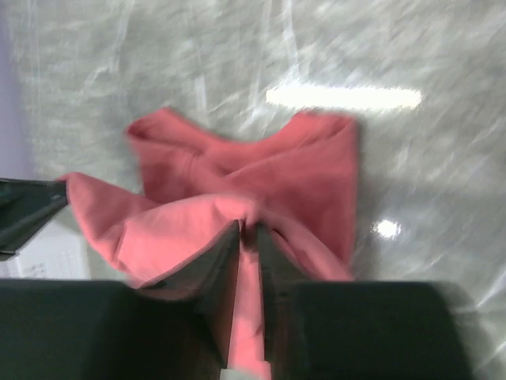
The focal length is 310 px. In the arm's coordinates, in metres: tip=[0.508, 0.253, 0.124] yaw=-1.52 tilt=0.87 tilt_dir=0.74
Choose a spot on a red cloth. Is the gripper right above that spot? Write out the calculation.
Red cloth: pixel (290, 180)
Spot straight below the gripper: (248, 226)
Offset right in the picture ≈ -0.033 m (measured parallel to the ground, though from here the point appears right of the landing spot)
Offset up in the picture ≈ 0.004 m
Picture right, in the arm's axes = (cos(yaw), sin(yaw)) = (cos(-1.52), sin(-1.52)) = (0.051, -0.999)
Picture up, in the arm's axes = (-sin(yaw), cos(yaw)) = (0.999, 0.051)
Move = offset right × picture right + offset up × picture up = -0.033 × (0.051, -0.999) + 0.004 × (0.999, 0.051) = (0.002, 0.033) m
Goal = tip + move = (0.508, 0.253) + (0.002, 0.033) = (0.510, 0.286) m
Distance to move = √(0.002² + 0.033²) = 0.033 m
Lined up (within 0.02 m)? 0.033 ≥ 0.02, so no
